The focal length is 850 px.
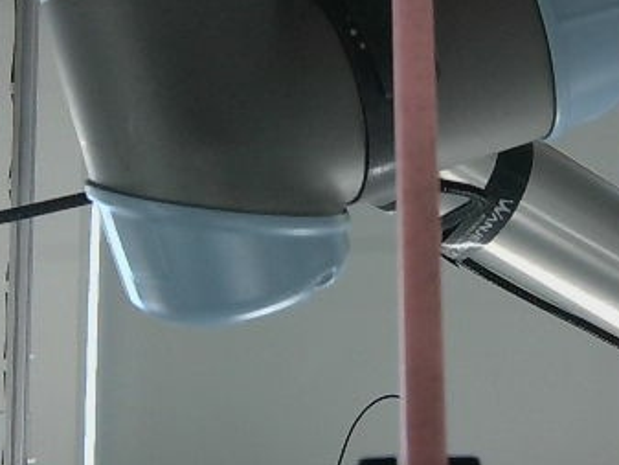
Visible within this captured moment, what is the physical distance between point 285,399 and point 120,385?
0.515 metres

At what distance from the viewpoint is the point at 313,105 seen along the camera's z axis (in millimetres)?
241

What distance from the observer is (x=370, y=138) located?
0.833ft

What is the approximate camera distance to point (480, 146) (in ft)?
0.956

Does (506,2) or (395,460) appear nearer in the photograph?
(395,460)

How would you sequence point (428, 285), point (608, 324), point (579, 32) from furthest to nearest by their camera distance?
point (608, 324) > point (579, 32) > point (428, 285)

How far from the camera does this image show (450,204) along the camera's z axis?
0.420 metres

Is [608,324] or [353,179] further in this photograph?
[608,324]

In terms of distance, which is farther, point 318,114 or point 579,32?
point 579,32

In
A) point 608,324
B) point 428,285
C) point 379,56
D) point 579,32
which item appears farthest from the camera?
point 608,324

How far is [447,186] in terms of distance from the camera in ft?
1.347

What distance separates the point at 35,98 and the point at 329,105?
4.258 feet

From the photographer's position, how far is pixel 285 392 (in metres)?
2.673

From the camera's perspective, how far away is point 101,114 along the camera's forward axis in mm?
236

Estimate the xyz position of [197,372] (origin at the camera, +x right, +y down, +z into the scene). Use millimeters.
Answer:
(-346, 433, 2690)

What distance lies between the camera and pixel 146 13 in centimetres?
22.4

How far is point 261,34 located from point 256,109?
21mm

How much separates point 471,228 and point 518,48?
0.169 metres

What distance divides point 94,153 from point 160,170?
0.023m

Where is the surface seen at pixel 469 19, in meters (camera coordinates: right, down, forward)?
(0.050, -0.067, 0.261)

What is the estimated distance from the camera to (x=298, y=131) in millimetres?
240

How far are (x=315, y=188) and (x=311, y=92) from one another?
0.092 feet

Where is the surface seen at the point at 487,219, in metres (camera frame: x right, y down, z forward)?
(0.089, -0.006, 0.420)
